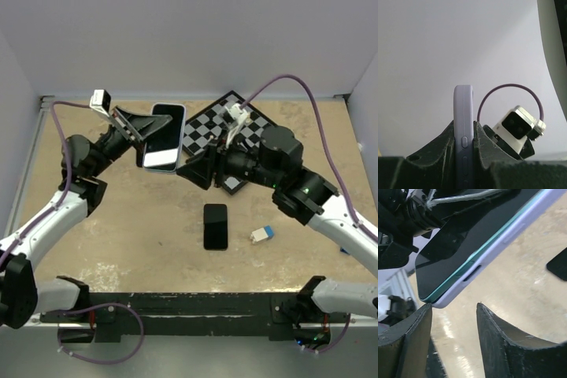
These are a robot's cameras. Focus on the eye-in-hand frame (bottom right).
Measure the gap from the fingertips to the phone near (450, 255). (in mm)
51mm

